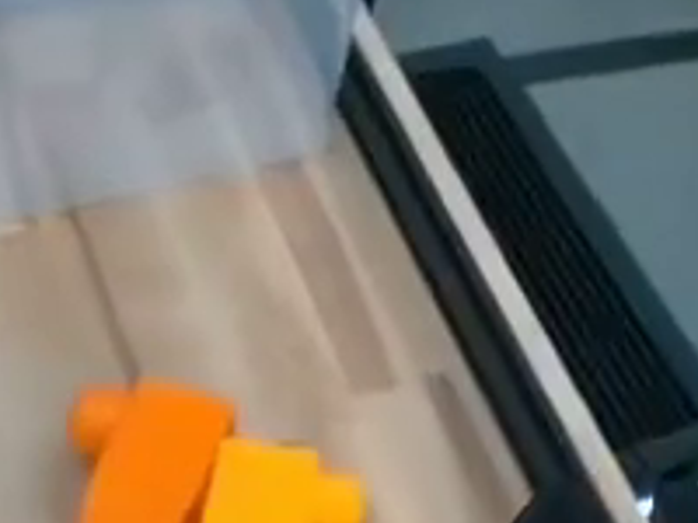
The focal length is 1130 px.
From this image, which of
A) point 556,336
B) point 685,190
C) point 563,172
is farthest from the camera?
point 685,190

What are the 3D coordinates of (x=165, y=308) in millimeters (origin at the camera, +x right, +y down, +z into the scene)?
(-77, 22, 515)

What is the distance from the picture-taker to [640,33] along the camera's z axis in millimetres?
1955

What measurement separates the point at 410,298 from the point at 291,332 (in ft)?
0.189

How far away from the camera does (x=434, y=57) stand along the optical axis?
108.1 centimetres

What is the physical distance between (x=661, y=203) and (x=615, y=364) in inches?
34.93

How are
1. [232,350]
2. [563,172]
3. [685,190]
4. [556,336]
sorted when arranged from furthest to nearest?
[685,190] > [563,172] > [556,336] > [232,350]

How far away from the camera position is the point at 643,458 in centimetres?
83.8

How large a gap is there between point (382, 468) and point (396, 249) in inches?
4.62

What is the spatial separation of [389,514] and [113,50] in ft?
0.695

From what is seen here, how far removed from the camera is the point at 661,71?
1901 millimetres

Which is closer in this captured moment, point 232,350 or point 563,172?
point 232,350

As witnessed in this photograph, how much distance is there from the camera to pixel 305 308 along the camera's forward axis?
520 millimetres

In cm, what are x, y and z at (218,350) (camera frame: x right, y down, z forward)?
(-5.4, 3.9, 50.4)

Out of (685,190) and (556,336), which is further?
(685,190)

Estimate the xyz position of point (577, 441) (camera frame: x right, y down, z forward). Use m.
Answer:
(0.099, 0.077, 0.476)

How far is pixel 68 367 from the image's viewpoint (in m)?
0.493

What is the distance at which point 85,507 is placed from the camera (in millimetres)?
456

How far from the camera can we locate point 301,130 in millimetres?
556

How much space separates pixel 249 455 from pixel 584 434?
14.4cm

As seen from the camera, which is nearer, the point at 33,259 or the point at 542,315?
the point at 33,259

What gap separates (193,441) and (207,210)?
14.2cm

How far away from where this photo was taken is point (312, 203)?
21.96 inches
